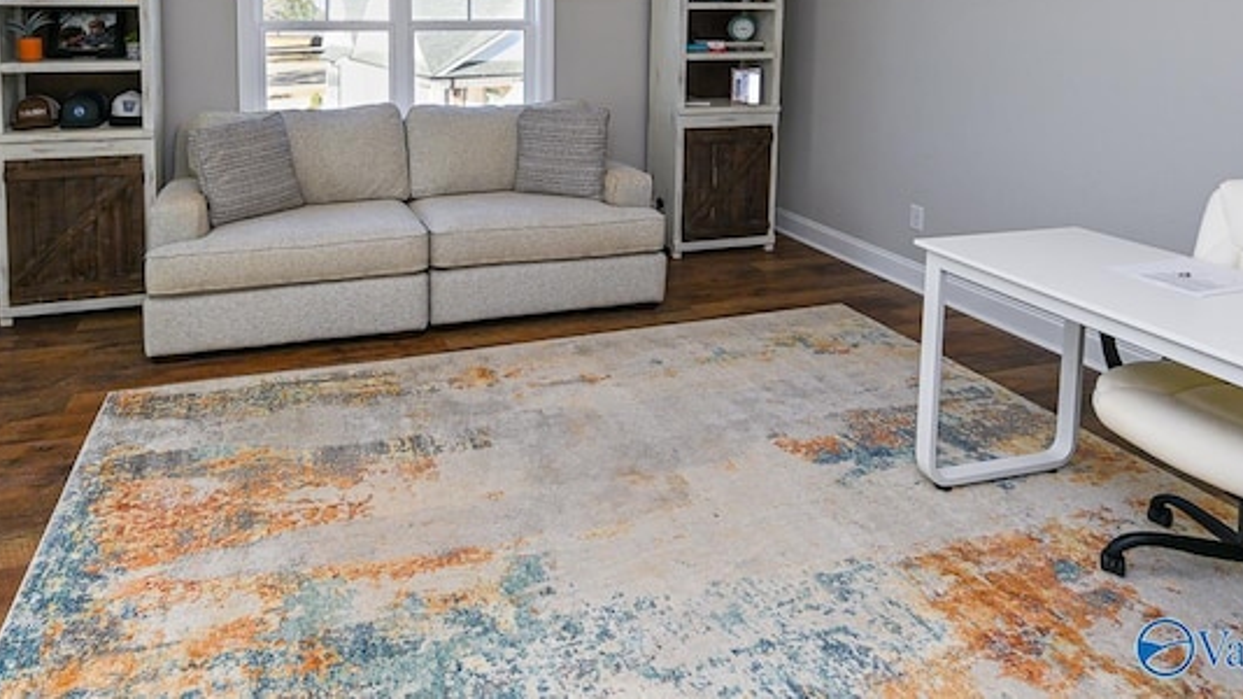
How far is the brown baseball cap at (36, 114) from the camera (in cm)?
429.3
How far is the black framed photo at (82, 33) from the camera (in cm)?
450.0
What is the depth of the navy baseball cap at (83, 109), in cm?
437.1
